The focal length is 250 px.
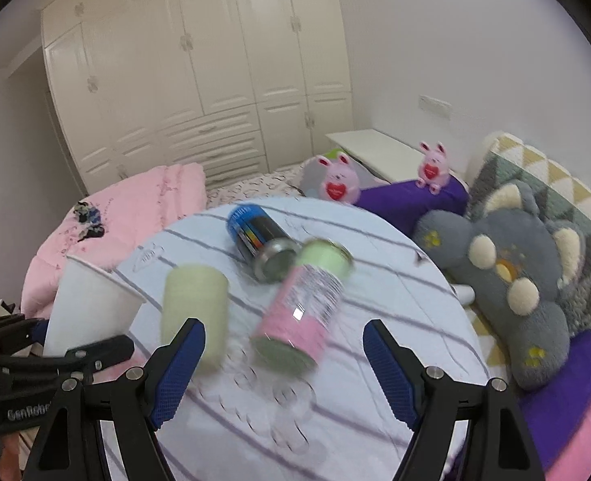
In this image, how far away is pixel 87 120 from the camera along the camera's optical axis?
4.184 feet

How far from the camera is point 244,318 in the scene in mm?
280

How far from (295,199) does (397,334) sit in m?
0.313

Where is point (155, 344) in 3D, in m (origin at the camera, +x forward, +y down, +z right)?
(0.256, 0.126, -0.172)

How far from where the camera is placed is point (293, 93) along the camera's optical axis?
1.705 m

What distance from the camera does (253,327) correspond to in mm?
269

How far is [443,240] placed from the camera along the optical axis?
0.654 meters

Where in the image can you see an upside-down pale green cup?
[194, 313]

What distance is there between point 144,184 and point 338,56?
1687 millimetres

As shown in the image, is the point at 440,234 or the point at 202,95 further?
the point at 202,95

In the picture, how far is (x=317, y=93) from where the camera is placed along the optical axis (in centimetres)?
174.4

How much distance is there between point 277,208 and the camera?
0.455m

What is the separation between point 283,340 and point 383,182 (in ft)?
3.293

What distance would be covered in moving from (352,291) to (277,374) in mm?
132

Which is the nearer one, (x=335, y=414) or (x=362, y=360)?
(x=335, y=414)

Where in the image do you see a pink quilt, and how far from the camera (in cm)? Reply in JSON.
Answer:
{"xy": [145, 207], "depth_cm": 95.5}

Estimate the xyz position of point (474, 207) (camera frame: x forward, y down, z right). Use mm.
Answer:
(699, -124, 617)

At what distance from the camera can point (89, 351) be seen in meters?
0.096

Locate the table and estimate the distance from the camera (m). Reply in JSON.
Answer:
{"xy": [369, 406], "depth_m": 0.183}

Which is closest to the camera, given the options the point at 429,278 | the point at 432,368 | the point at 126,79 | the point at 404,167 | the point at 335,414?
the point at 432,368
